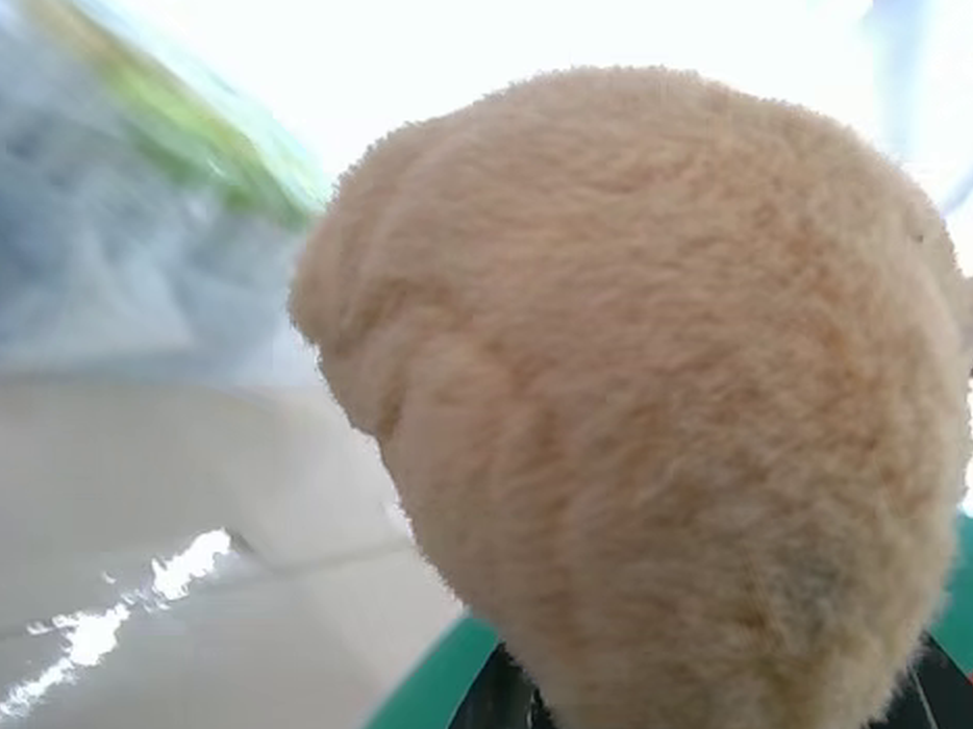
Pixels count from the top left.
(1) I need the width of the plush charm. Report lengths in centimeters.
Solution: 6.1 cm.
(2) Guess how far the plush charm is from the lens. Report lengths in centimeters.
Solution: 5.6 cm.
